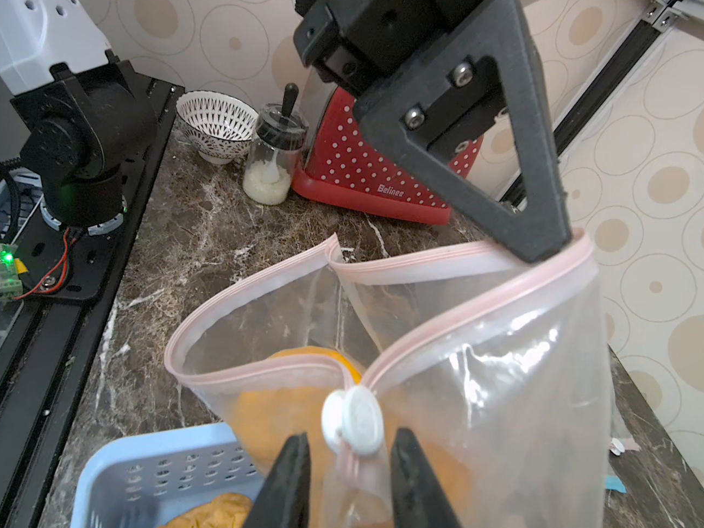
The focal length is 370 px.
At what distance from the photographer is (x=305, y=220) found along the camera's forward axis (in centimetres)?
50.5

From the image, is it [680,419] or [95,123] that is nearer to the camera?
[95,123]

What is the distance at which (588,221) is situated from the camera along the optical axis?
0.710m

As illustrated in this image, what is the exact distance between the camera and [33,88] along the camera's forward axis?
0.250 m

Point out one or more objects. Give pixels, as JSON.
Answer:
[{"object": "zipper bag", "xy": [478, 370]}, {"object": "white slider", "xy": [353, 421]}]

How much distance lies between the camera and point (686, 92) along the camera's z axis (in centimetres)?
58.1

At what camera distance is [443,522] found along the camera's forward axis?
6.7 cm

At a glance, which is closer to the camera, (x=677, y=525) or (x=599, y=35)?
(x=677, y=525)

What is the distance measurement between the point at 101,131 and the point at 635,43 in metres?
0.834

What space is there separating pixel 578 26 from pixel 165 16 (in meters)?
0.680

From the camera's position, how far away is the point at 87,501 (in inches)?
7.17

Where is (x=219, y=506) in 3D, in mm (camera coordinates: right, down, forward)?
(-79, 134, 224)

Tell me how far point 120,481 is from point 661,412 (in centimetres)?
70.9

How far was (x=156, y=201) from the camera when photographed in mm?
422

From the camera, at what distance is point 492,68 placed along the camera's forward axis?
0.412 feet

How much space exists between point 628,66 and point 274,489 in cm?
87.0

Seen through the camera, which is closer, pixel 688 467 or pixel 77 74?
pixel 77 74

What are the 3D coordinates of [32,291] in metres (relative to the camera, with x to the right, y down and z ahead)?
(-0.258, 0.020, 0.293)
